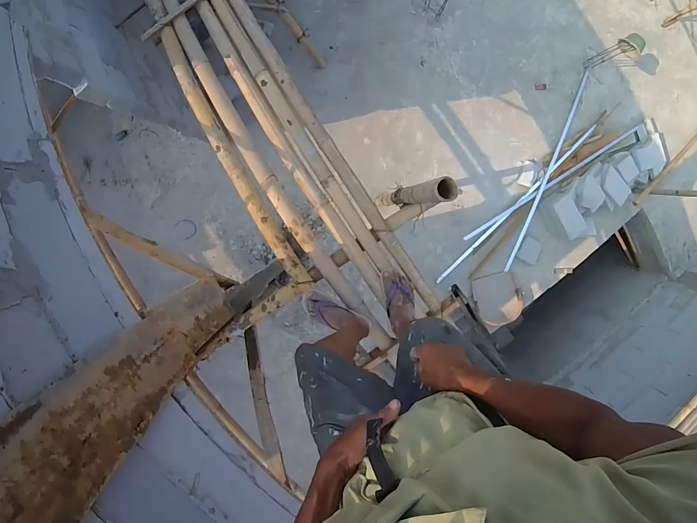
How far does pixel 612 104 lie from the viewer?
2.70 metres

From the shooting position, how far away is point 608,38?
8.796ft

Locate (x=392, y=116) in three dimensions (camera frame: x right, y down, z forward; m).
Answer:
(0.293, -1.037, 2.692)

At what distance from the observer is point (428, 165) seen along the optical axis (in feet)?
9.35

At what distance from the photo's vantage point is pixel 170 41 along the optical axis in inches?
47.36

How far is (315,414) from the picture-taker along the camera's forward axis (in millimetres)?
714

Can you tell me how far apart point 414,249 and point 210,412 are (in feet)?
7.36

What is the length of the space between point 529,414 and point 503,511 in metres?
0.28

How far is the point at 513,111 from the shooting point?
108.73 inches

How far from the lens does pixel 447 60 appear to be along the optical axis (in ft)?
9.07

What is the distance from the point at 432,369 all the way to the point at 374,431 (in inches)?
7.08

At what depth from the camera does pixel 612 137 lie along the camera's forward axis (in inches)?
105.46

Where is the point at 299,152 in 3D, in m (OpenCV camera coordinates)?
(-0.174, -0.368, 1.316)

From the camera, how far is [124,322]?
804 millimetres

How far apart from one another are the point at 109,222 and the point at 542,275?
3.06 meters

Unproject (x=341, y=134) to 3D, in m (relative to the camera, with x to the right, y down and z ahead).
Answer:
(-0.071, -0.952, 2.901)
